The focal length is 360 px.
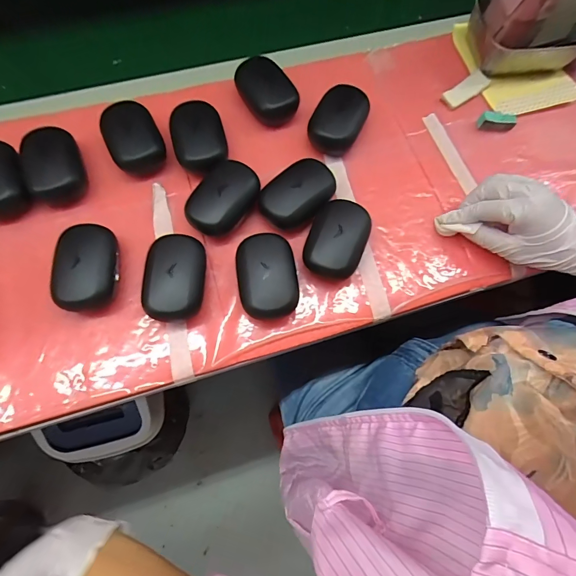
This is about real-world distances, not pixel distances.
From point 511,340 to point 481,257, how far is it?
6.36 inches

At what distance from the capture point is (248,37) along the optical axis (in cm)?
76.5

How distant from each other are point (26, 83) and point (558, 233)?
3.122 ft

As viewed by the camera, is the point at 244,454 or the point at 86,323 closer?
the point at 86,323

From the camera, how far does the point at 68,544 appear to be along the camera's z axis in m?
0.345

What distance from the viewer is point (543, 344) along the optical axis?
9.52 inches

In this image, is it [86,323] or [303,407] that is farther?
[303,407]

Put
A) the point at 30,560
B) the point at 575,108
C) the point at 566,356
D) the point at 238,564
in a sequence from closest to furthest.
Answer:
the point at 566,356 → the point at 30,560 → the point at 575,108 → the point at 238,564

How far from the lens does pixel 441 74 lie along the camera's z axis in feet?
1.439

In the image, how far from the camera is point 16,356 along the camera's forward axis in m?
0.343

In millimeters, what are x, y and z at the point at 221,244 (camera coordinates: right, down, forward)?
(-72, -47, 383)

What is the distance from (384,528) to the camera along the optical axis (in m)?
0.212

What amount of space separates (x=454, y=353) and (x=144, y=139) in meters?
0.385

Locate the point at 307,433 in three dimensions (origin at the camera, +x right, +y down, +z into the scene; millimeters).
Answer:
(24, 178, 435)

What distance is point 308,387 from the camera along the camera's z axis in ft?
1.593

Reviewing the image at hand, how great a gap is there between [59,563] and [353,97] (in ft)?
1.850

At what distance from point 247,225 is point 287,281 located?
0.085m

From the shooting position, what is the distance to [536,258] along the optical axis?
1.129 ft

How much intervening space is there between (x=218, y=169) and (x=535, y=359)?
321 mm

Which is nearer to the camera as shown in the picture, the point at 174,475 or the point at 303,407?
the point at 303,407

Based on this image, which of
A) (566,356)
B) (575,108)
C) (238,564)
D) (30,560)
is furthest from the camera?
(238,564)

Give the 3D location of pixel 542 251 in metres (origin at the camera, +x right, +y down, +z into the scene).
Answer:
(0.242, -0.034, 0.338)

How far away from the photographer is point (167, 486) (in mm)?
962
